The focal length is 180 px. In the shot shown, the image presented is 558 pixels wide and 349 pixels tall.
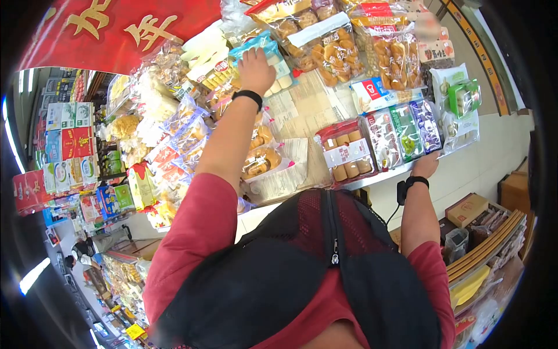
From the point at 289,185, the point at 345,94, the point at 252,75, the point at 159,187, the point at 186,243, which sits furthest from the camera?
the point at 159,187

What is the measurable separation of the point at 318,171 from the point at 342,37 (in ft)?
1.40

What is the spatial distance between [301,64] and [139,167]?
0.79m

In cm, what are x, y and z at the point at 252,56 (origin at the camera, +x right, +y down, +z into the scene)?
(-4.4, -30.0, 39.8)

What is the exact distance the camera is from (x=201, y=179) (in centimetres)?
27.2

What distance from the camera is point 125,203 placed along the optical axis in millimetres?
1469

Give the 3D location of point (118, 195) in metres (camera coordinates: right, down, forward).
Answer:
(-1.609, 0.255, 1.399)

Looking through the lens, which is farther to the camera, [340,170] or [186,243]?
[340,170]

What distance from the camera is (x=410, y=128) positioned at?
38.9cm

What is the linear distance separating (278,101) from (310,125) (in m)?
0.14

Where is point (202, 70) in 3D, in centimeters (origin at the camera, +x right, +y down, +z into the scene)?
(-22.3, -33.8, 50.3)

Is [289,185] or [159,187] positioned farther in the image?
[159,187]

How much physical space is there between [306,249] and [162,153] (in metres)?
0.65

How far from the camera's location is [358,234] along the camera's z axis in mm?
234

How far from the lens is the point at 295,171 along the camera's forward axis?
0.60 m

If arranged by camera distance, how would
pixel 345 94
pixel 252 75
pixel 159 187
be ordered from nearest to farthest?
pixel 252 75 → pixel 345 94 → pixel 159 187

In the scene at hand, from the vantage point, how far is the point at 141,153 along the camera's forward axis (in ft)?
2.20

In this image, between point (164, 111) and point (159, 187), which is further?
point (159, 187)

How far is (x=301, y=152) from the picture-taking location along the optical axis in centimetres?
57.5

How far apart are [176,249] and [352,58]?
1.907 ft

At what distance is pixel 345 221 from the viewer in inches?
10.39

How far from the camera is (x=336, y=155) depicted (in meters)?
0.47

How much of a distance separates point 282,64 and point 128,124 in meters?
0.72
